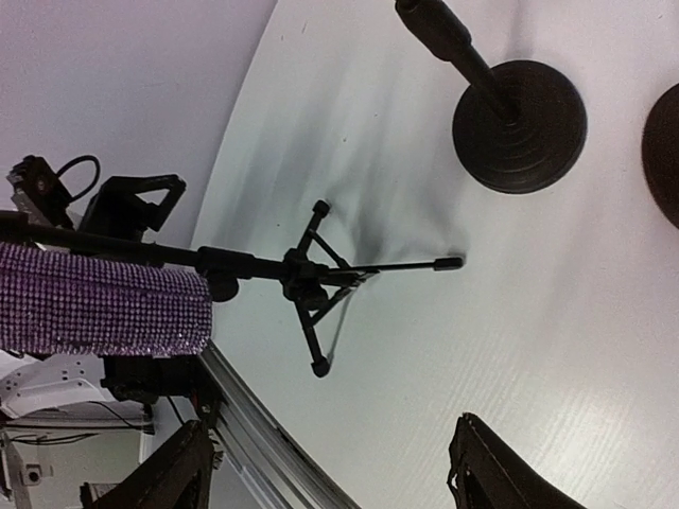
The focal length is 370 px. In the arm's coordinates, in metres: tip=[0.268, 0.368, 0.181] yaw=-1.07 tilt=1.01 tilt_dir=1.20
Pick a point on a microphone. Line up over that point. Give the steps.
Microphone: pixel (101, 299)
Where the gripper would land: (523, 372)
Offset right in the picture ≈ -0.070 m
Offset up in the picture ≈ 0.042 m
Picture right, in the arm's axes = (cos(yaw), sin(yaw)) = (cos(-1.07), sin(-1.07)) = (0.480, -0.877)
Picture up, in the arm's axes = (-sin(yaw), cos(yaw)) = (0.877, 0.480)
Move = offset right × picture right + offset up × picture up = -0.070 × (0.480, -0.877) + 0.042 × (0.877, 0.480) = (0.003, 0.082) m
New position = tip + move = (0.268, 0.368) + (0.003, 0.082) = (0.271, 0.450) m
Length of the move = √(0.003² + 0.082²) = 0.082 m
Lined up before the move (within 0.02 m)? 0.082 ≥ 0.02, so no
